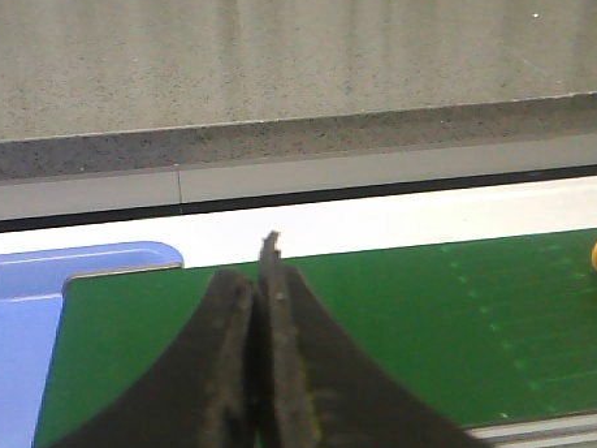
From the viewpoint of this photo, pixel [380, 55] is 71.4 cm away.
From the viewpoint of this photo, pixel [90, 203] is 59.3 cm away.
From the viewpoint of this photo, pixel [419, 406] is 7.6 cm away.
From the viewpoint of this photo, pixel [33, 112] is 58.3 cm away.
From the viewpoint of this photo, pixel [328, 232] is 59.0 cm away.
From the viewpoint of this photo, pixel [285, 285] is 10.8 cm away.
